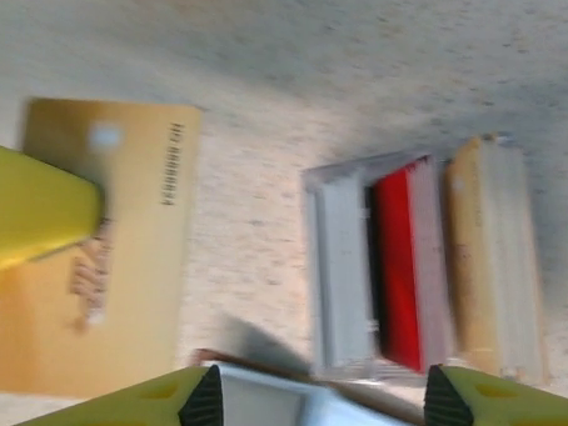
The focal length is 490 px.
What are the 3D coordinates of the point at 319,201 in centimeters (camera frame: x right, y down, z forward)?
(1.7, -0.5, 22.7)

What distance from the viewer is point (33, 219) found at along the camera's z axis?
129 mm

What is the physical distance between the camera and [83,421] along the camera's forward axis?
0.072 m

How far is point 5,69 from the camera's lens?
1.432 ft

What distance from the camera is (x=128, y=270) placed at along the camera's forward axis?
0.464 ft

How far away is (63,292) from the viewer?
0.467ft

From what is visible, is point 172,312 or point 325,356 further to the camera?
point 325,356

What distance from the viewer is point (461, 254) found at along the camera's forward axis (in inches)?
7.85

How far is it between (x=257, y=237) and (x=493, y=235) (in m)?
0.165

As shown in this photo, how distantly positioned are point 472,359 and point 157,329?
4.97 inches

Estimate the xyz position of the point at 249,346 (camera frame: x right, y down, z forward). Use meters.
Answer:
(-0.021, 0.082, 0.304)

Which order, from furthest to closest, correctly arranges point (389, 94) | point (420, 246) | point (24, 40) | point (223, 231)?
point (24, 40), point (223, 231), point (389, 94), point (420, 246)

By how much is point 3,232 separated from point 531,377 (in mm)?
166

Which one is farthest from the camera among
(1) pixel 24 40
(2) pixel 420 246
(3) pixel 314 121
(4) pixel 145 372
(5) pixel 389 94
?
(1) pixel 24 40

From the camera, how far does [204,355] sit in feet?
0.933

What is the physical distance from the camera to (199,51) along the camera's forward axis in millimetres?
341

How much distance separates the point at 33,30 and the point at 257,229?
28.0 cm

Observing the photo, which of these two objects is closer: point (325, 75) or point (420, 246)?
point (420, 246)

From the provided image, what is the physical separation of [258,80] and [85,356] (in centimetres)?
22.1

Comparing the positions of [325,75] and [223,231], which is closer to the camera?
[325,75]

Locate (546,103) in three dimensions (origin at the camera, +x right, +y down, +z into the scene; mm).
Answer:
(133, -56, 238)

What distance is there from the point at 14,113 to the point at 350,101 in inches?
11.87

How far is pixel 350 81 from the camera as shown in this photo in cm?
28.8
